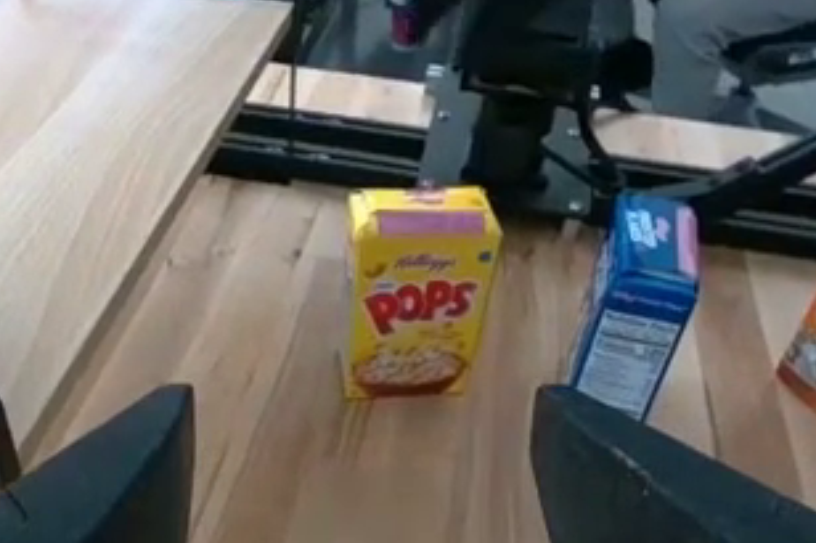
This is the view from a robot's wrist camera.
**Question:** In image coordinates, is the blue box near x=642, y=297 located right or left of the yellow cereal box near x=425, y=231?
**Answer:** Right.

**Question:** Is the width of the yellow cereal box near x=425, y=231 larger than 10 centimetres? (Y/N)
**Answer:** N.

